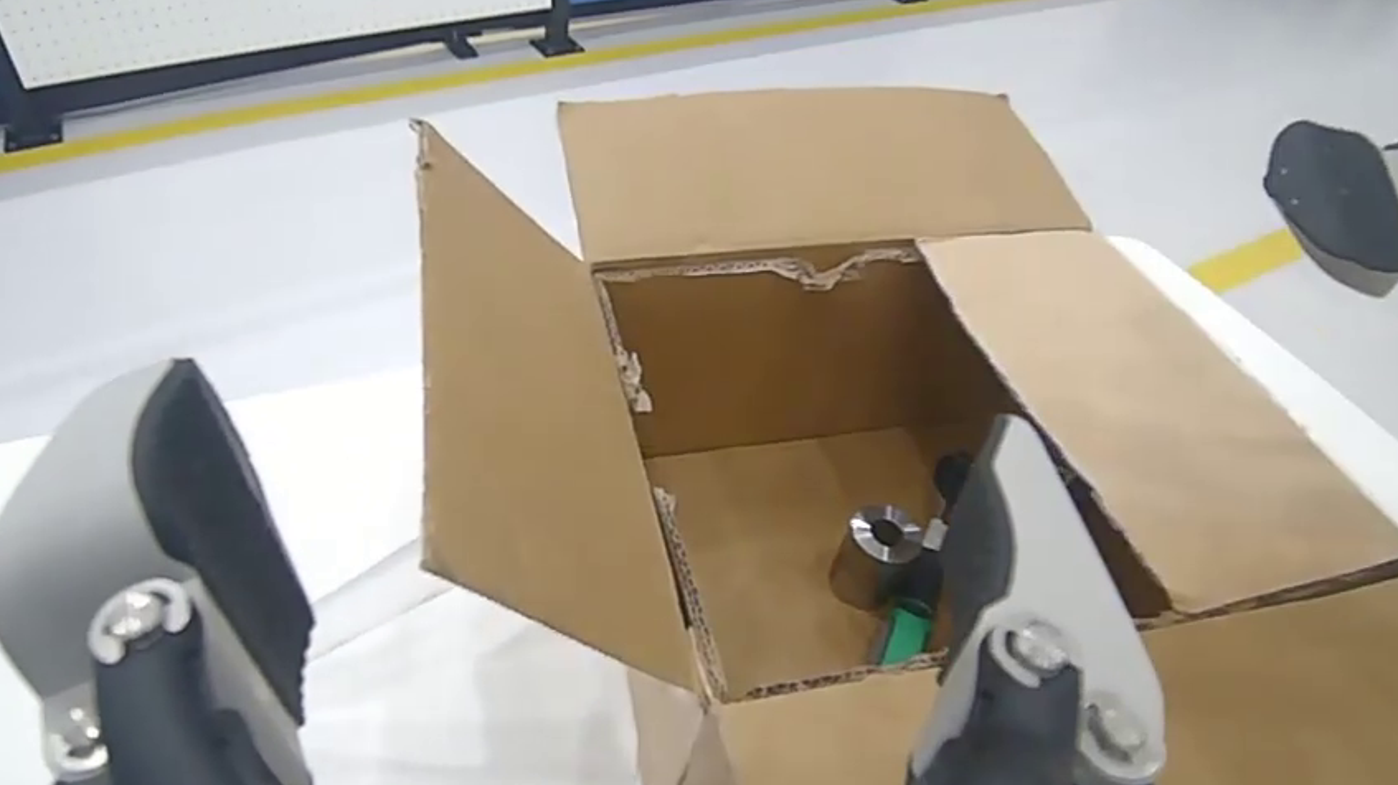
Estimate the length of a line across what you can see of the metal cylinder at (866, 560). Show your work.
Real span ≈ 5.8 cm
Opposite edges: (840, 597), (901, 513)
Apparent span = √((901 − 840)² + (597 − 513)²) = 104 px
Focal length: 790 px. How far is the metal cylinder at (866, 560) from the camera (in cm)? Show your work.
Distance from the camera = focal length × real span / apparent span = 790 × 5.8 / 104 = 44.1 cm
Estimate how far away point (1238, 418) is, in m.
0.346
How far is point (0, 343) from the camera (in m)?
1.488
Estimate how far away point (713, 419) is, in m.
0.494
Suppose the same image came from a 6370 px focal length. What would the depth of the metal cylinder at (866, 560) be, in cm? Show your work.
Distance from the camera = focal length × real span / apparent span = 6370 × 5.8 / 104 = 355.2 cm
